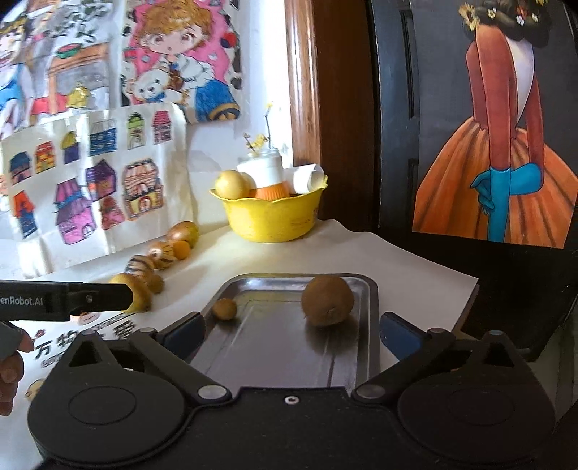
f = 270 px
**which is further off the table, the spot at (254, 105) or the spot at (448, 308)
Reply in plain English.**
It's the spot at (254, 105).

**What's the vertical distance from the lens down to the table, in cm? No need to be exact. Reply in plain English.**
It's 21cm up.

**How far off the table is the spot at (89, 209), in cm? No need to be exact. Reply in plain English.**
It's 13cm up.

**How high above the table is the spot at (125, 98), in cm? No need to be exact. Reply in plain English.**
It's 30cm up.

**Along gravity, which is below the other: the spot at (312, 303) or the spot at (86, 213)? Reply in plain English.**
It's the spot at (312, 303).

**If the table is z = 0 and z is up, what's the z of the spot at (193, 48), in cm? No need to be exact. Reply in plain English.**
Its height is 39cm.

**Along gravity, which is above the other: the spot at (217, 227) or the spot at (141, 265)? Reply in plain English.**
The spot at (141, 265) is higher.

